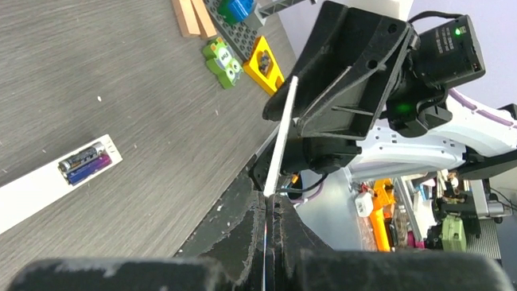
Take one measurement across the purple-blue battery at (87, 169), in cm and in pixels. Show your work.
Actual span ~ 4.2 cm
Edges: (68, 181), (109, 157)
Span in pixels = sqrt((109 - 68)**2 + (181 - 157)**2) = 48 px
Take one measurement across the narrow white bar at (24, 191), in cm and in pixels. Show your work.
Actual span ~ 2.9 cm
Edges: (18, 179), (36, 211)
Span in pixels = sqrt((36 - 18)**2 + (211 - 179)**2) = 37 px
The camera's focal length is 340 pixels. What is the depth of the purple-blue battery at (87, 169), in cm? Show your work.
Distance = focal length * actual span / span in pixels = 340 * 4.2 / 48 = 29.8 cm
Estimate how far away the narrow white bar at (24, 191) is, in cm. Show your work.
Distance = focal length * actual span / span in pixels = 340 * 2.9 / 37 = 26.6 cm
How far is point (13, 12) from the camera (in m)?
0.303
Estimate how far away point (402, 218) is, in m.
1.464
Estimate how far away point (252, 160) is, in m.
0.575
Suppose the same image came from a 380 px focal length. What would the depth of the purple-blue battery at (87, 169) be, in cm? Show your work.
Distance = focal length * actual span / span in pixels = 380 * 4.2 / 48 = 33.2 cm
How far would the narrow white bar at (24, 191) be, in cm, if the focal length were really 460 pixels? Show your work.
Distance = focal length * actual span / span in pixels = 460 * 2.9 / 37 = 36.1 cm
